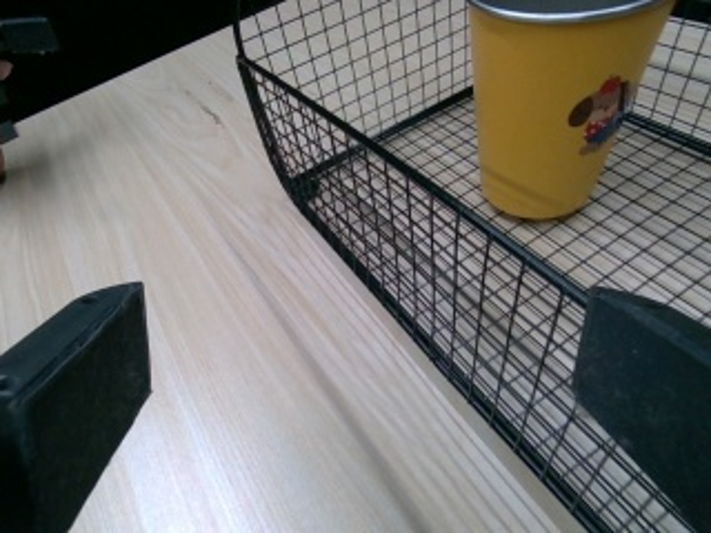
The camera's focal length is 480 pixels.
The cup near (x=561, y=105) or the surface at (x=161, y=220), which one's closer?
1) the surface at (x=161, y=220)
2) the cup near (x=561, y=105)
2)
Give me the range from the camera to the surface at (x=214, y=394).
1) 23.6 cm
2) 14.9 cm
1)
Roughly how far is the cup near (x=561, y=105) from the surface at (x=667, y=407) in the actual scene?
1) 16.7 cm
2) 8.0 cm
1)
